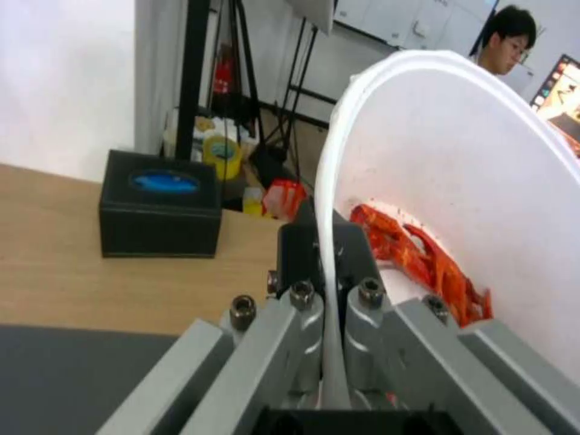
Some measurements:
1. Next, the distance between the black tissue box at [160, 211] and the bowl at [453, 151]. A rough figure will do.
roughly 18 in
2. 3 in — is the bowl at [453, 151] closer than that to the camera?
nope
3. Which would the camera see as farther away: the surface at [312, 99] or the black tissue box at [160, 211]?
the surface at [312, 99]
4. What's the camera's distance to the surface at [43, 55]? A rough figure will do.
roughly 20 in
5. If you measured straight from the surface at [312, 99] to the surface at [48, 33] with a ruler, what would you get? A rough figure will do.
roughly 108 in
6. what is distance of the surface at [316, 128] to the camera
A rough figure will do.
roughly 125 in
